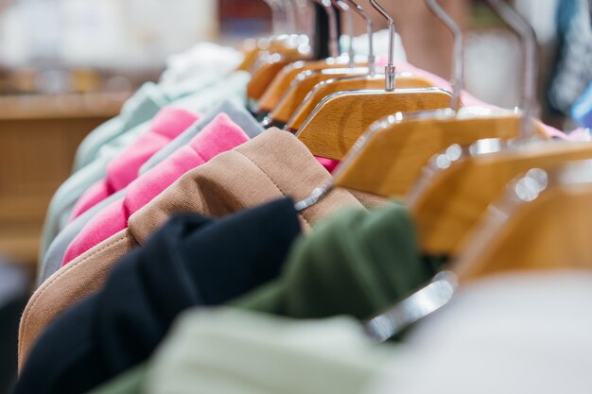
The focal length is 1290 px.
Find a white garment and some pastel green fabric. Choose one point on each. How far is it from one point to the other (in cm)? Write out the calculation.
White garment: at (201, 62), depth ≈ 200.9 cm
Pastel green fabric: at (121, 144), depth ≈ 156.9 cm
Gap in the image plane ≈ 15.9 cm
Depth gap = 200.9 - 156.9 = 44.0 cm
Straight-line distance = √(gap in the image plane² + depth gap²) = √(15.9² + 44.0²) = 46.8 cm
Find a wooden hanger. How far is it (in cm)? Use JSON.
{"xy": [413, 147], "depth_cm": 99.6}
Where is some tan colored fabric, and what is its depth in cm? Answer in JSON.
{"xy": [198, 197], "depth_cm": 104.6}
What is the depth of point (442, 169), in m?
0.884
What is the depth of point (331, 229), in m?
0.824
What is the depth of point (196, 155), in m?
1.137
